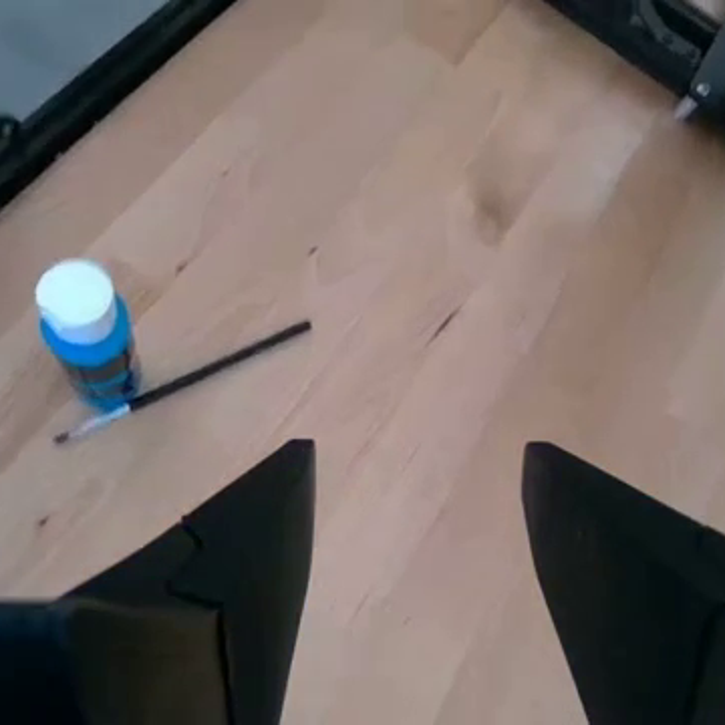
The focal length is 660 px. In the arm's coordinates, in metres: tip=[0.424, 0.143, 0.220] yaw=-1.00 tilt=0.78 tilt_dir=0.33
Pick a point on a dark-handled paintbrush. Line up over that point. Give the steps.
Dark-handled paintbrush: pixel (152, 395)
Going straight down, the gripper lands at: (281, 572)
Offset right in the picture ≈ -0.070 m
Offset up in the picture ≈ 0.083 m
Picture right, in the arm's axes = (cos(yaw), sin(yaw)) = (cos(-1.00), sin(-1.00)) = (0.540, -0.841)
Picture up, in the arm's axes = (-sin(yaw), cos(yaw)) = (0.841, 0.540)
Move = offset right · picture right + offset up · picture up = -0.070 · (0.540, -0.841) + 0.083 · (0.841, 0.540) = (0.032, 0.104) m
Goal = tip + move = (0.424, 0.143) + (0.032, 0.104) = (0.456, 0.247) m
Distance to move = √(0.032² + 0.104²) = 0.109 m
Lined up already (within 0.02 m)? 0.109 ≥ 0.02, so no
